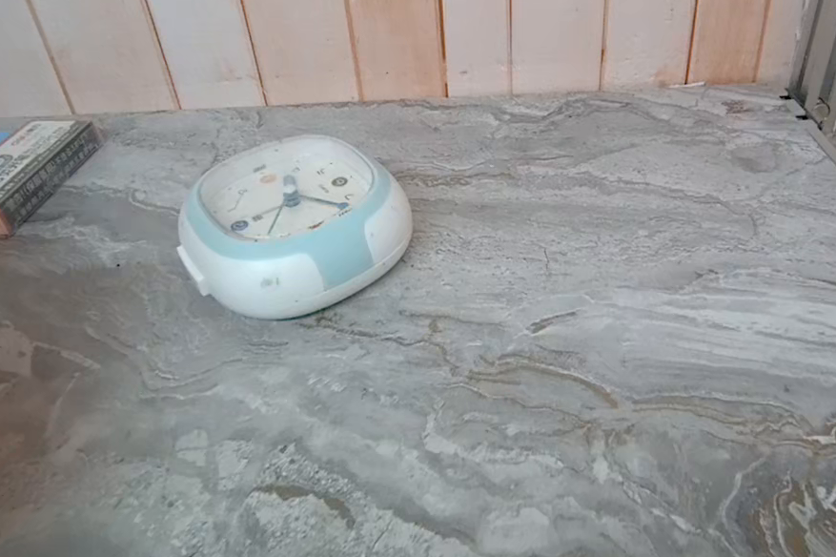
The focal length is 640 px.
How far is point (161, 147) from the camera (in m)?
0.408
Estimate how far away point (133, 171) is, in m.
0.387
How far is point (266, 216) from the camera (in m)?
0.296
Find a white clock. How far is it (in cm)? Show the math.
Position in the image: (294, 220)
Opposite edges: (186, 270), (396, 182)
Apparent size = √((396 − 186)² + (270 − 182)²) = 228 px
Actual size ≈ 9.7 cm
Depth = focal length × actual size / apparent size = 640 × 9.7 / 228 = 27.2 cm
